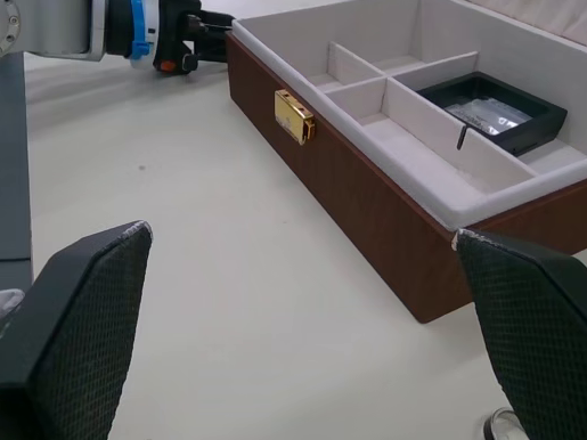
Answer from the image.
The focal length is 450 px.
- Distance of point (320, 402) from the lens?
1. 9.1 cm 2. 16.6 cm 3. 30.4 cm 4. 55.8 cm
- 2
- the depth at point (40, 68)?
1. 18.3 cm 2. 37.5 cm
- 2
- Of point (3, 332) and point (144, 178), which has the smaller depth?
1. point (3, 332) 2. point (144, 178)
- 1
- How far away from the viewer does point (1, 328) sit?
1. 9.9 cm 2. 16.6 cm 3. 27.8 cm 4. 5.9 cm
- 4
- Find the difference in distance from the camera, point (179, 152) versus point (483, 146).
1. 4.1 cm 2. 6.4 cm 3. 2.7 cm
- 1
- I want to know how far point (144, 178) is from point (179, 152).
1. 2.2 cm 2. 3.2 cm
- 2
